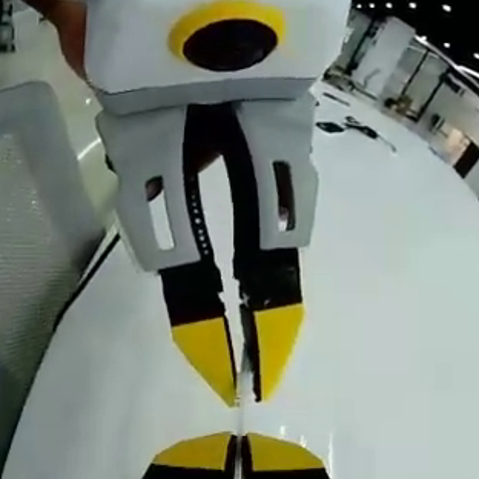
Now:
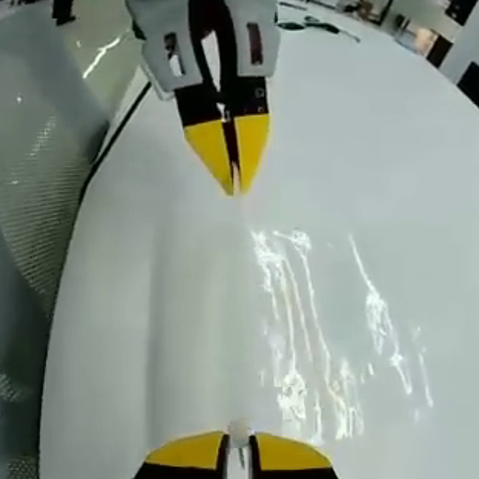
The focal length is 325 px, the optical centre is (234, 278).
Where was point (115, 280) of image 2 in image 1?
[71, 440]
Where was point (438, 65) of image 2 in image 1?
[464, 174]
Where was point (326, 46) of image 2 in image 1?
[363, 156]
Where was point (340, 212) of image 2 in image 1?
[328, 389]
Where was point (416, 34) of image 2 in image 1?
[448, 135]
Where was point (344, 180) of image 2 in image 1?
[344, 345]
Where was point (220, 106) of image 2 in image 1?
moved
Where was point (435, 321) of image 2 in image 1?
out of view
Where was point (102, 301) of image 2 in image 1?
[54, 459]
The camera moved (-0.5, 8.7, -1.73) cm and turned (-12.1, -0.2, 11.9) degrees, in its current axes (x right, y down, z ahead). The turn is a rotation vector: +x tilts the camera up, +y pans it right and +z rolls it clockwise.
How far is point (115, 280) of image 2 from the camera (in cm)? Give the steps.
In image 1: (71, 440)
Lens distortion: too large to triangulate
Depth by eye: about 21.5 cm
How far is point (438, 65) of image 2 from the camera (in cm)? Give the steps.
In image 1: (464, 174)
Lens distortion: too large to triangulate
Depth by eye: about 205.7 cm
